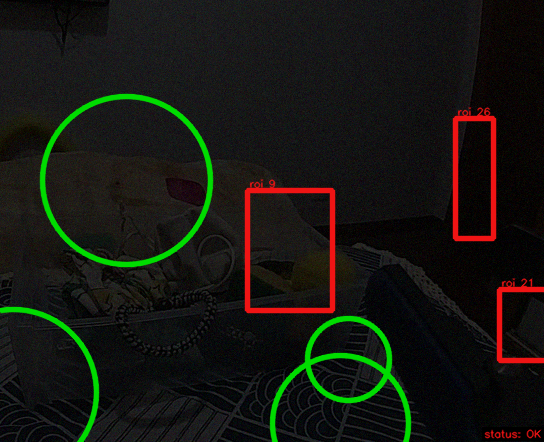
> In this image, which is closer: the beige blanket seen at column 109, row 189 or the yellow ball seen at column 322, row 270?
The yellow ball.
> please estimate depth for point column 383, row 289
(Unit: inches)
5 inches.
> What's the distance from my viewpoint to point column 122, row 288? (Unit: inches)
12 inches.
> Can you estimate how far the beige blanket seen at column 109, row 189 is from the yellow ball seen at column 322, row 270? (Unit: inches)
23 inches.
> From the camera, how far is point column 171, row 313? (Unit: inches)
11 inches.
